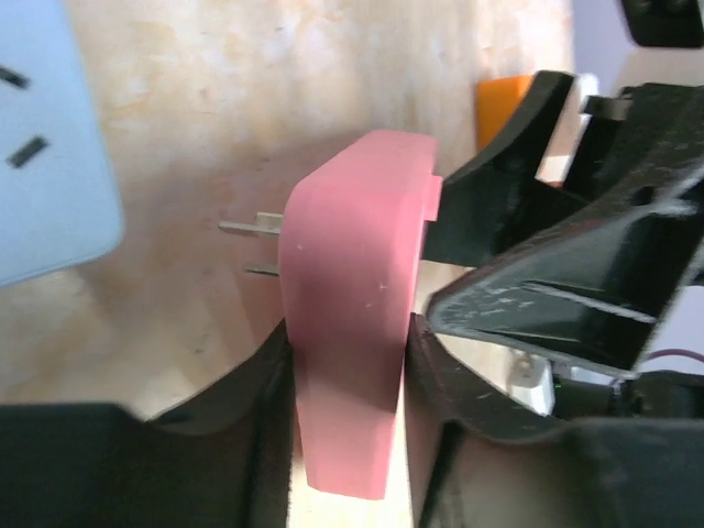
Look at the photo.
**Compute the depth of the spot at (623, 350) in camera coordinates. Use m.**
0.173

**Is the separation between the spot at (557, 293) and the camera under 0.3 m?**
Yes.

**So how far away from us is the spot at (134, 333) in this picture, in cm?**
13.5

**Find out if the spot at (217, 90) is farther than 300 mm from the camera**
No.

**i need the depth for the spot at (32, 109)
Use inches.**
3.5

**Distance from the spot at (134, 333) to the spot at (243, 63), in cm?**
9.7

